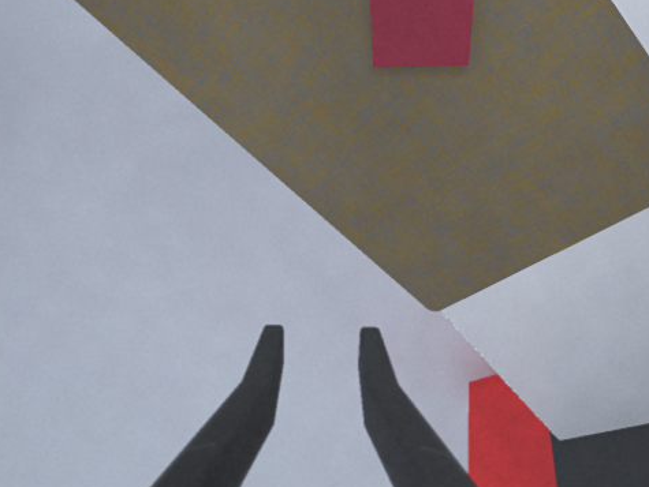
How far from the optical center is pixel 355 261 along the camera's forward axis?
140.0cm

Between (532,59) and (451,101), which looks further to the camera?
(451,101)

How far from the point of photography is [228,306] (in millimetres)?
1649

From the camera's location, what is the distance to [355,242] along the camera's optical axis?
19.98 inches

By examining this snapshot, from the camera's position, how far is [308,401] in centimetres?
191.6

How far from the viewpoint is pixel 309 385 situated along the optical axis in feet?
6.04

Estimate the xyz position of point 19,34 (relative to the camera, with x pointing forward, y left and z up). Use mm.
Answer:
(1182, 701, 480)

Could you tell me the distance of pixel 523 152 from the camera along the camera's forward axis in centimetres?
40.8

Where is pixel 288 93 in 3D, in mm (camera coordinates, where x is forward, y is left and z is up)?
(421, 29, 125)

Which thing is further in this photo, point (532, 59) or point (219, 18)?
point (219, 18)

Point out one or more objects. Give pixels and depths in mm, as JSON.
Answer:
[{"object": "tile", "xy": [422, 10], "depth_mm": 352}]

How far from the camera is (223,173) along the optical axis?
4.289 feet

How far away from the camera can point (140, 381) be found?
209.2 centimetres

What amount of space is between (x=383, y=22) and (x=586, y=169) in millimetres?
202

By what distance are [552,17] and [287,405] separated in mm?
1834

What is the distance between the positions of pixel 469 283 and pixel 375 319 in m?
1.05

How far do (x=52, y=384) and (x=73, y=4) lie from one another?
1781 mm
